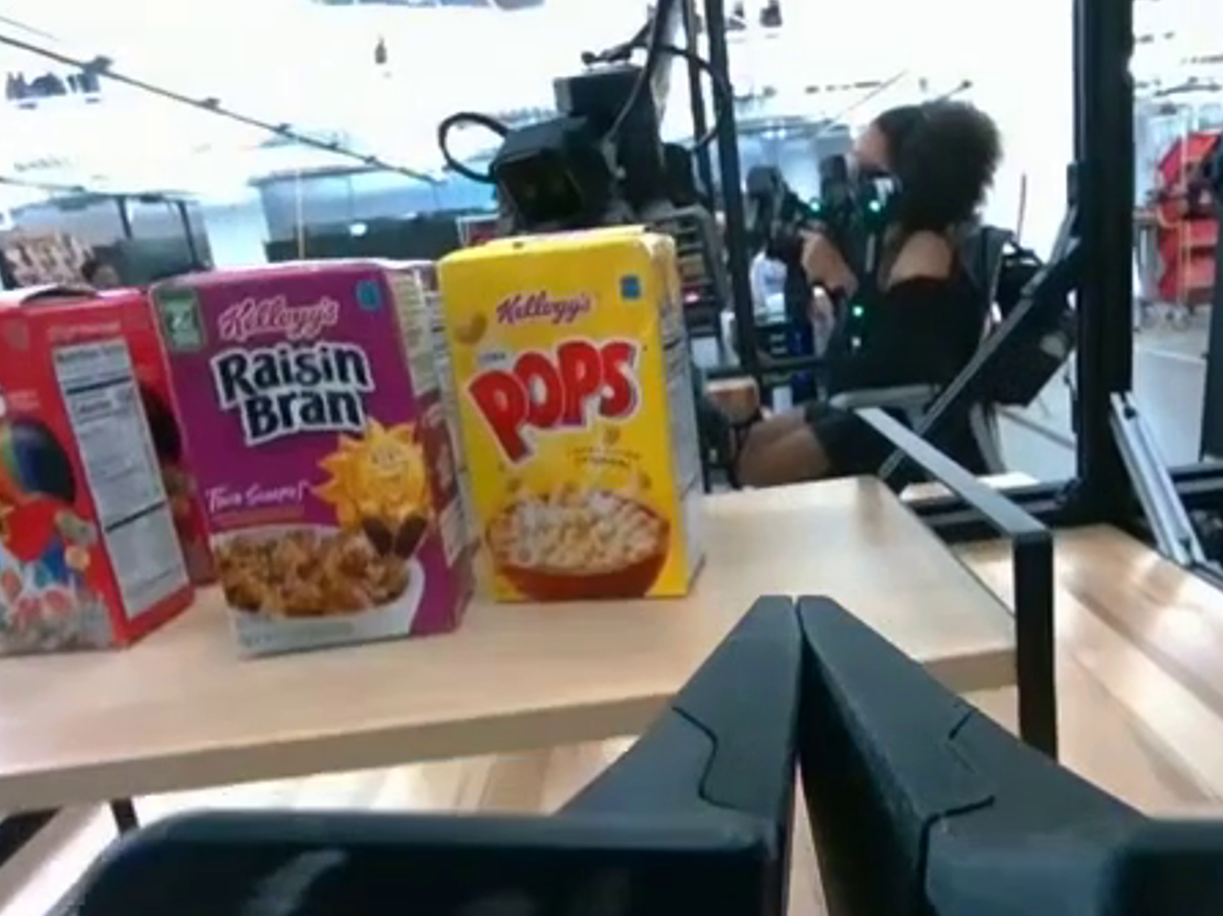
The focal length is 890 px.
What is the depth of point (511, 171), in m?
0.486
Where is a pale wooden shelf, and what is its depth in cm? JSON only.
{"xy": [429, 681], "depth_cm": 26.7}
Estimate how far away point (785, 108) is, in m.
4.370
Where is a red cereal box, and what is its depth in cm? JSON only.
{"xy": [12, 473], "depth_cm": 30.0}
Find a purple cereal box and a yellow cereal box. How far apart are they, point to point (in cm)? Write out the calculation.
Purple cereal box: at (319, 451), depth ≈ 28.2 cm
Yellow cereal box: at (571, 407), depth ≈ 29.7 cm
Gap in the image plane ≈ 8.0 cm
Depth gap = 29.7 − 28.2 = 1.5 cm
Distance = √(gap in the image plane² + depth gap²) = √(8.0² + 1.5²) = 8.1 cm
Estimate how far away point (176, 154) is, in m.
4.429
